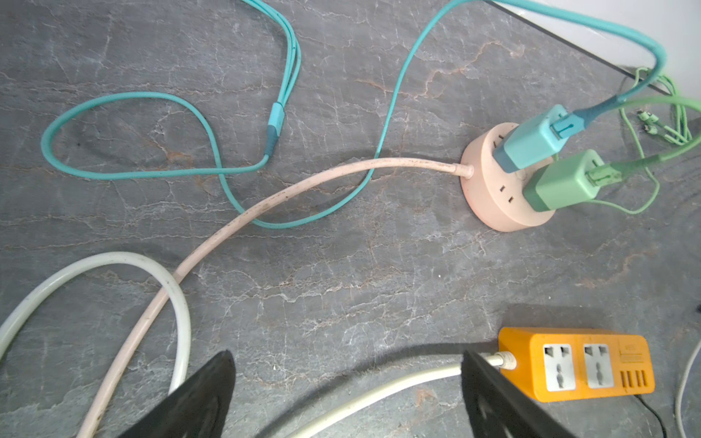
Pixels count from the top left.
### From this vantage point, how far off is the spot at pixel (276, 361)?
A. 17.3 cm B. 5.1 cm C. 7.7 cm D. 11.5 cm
A

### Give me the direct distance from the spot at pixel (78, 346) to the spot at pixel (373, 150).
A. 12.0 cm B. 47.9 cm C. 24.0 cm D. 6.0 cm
C

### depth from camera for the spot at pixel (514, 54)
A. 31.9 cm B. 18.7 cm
A

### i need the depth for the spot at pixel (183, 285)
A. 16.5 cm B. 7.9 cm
A

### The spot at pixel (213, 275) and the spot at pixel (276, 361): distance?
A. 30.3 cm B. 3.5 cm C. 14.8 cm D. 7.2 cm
D

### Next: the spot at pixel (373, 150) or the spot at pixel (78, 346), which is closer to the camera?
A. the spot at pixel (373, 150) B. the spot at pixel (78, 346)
B

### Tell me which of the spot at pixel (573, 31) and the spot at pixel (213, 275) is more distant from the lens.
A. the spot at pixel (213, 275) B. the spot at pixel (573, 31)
B

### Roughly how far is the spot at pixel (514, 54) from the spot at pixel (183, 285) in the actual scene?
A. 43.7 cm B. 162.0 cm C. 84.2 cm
A

